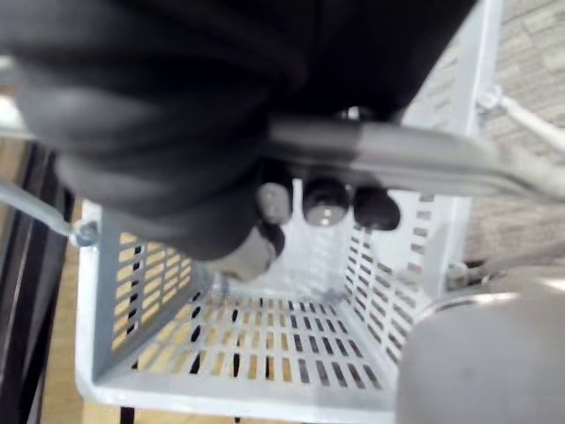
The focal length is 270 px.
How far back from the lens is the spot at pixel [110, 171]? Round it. 5 cm.
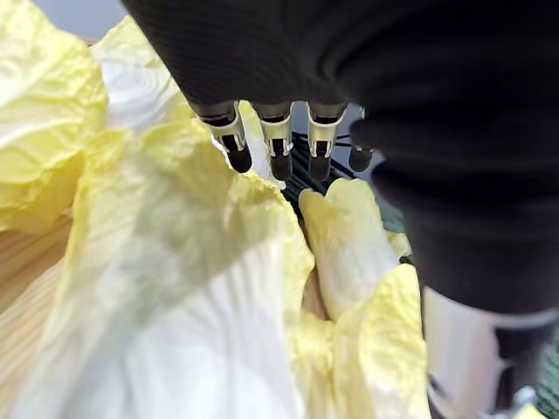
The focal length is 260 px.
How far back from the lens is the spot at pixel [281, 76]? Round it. 7 cm.
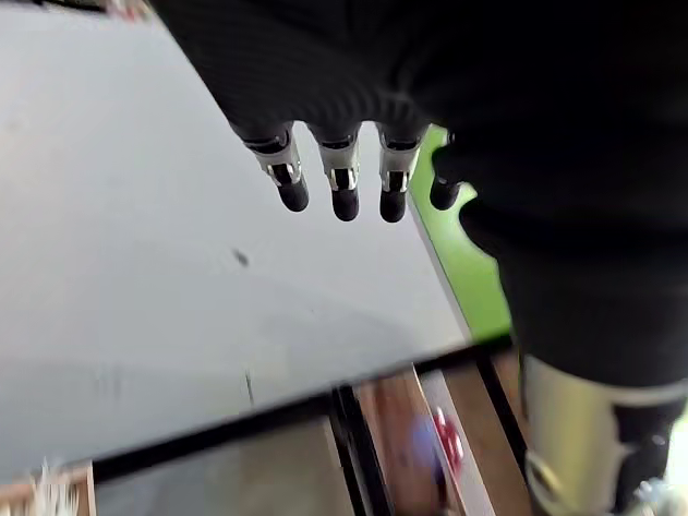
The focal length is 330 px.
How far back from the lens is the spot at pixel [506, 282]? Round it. 8 cm.
